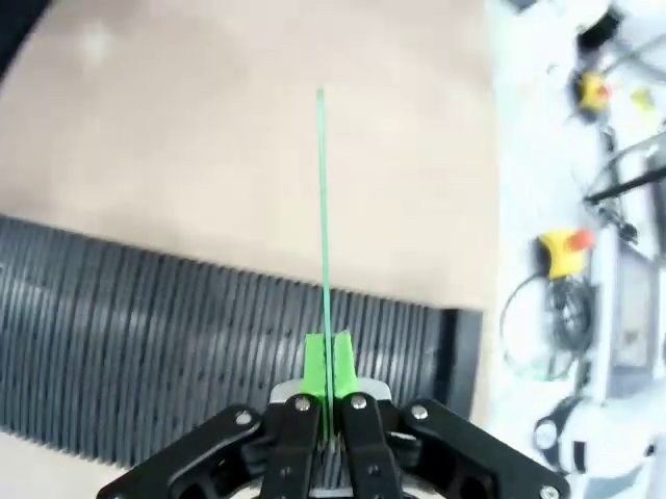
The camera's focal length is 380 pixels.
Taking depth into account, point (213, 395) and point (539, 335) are 59.3 centimetres apart.
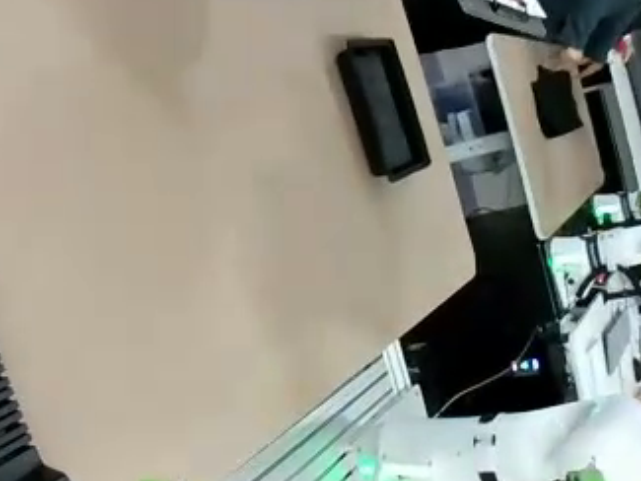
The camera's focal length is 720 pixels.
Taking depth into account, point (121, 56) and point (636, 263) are 172.6 centimetres apart.
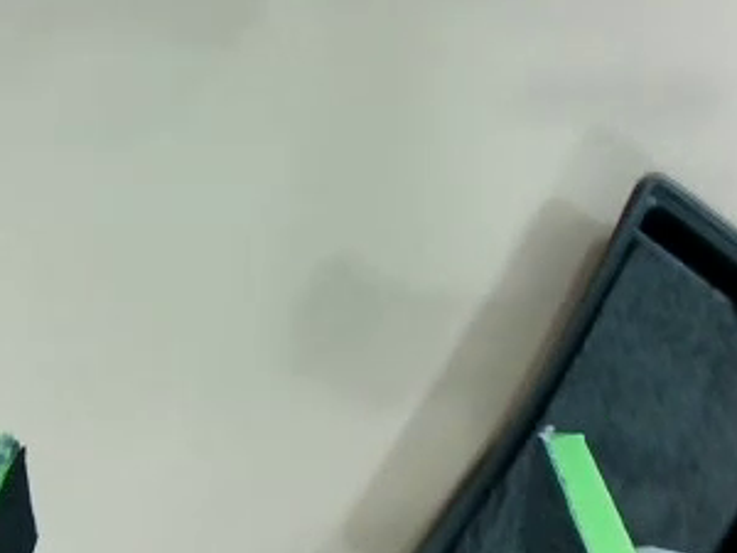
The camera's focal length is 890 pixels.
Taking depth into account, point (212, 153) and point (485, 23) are 11.9 centimetres apart.
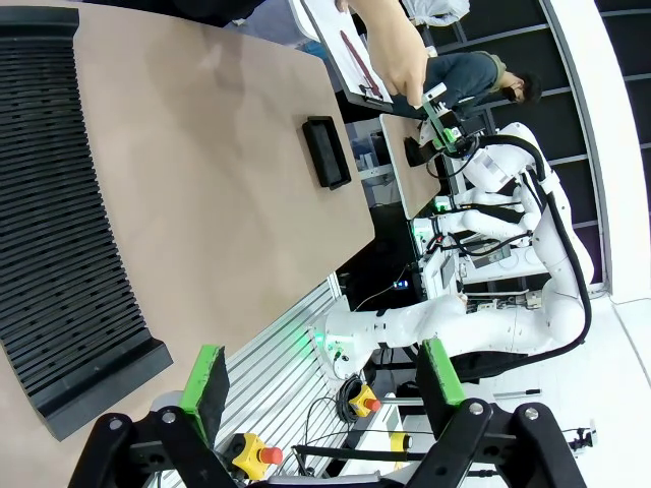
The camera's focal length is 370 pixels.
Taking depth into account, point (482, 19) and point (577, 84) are 142.0 centimetres apart.
